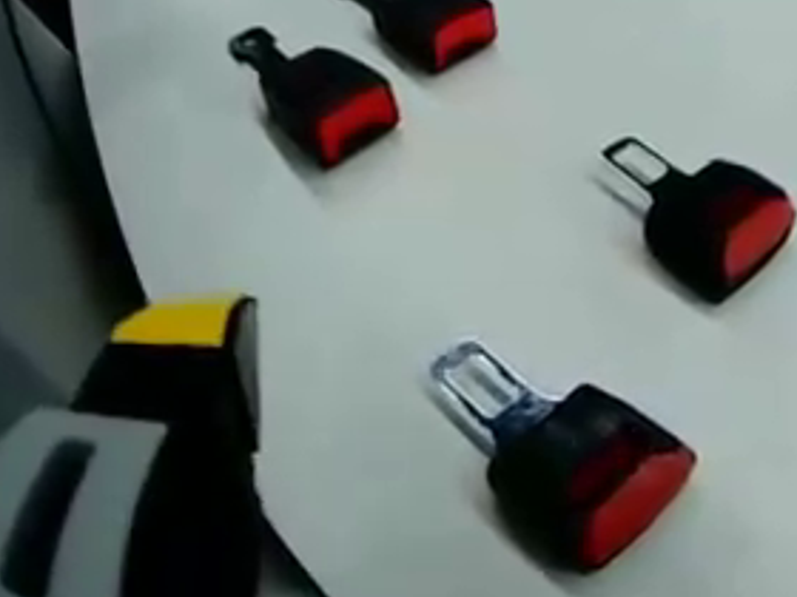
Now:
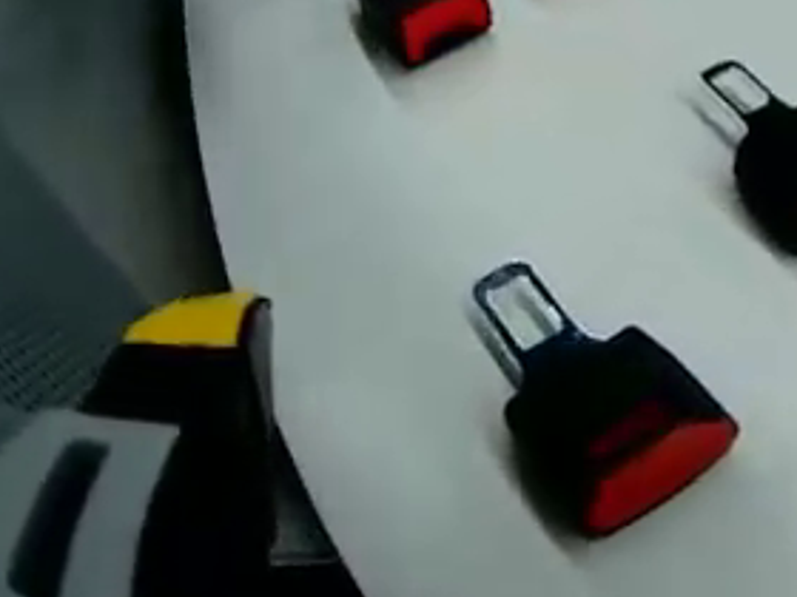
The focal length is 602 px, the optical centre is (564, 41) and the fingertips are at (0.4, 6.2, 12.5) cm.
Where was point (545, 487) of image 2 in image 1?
[533, 534]
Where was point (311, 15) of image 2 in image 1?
[221, 111]
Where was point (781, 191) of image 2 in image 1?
[690, 249]
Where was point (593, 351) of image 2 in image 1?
[554, 409]
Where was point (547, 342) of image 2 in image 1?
[509, 410]
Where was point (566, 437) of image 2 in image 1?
[547, 486]
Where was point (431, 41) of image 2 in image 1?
[345, 140]
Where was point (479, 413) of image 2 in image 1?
[460, 481]
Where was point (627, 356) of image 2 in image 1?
[587, 409]
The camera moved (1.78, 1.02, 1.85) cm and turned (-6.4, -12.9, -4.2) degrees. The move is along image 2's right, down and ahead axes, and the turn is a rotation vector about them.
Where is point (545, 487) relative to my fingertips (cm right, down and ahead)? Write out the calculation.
Same point in image 1: (533, 534)
Lens distortion: too large to triangulate
Depth by eye ≈ 13.5 cm
Right of the camera ≈ -0.6 cm
Down from the camera ≈ 12.6 cm
From the fingertips = (right, down, depth) − fingertips = (-0.6, 12.6, 13.5) − (0.4, 6.2, 12.5) = (-1.0, 6.4, 1.0) cm
Between the fingers? no
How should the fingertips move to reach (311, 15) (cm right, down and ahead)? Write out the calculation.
Same point in image 1: (221, 111)
Lens distortion: too large to triangulate
Depth by eye ≈ 31.5 cm
Right of the camera ≈ -14.1 cm
Down from the camera ≈ -1.4 cm
From the fingertips = (right, down, depth) − fingertips = (-14.1, -1.4, 31.5) − (0.4, 6.2, 12.5) = (-14.5, -7.6, 19.0) cm
Between the fingers? no
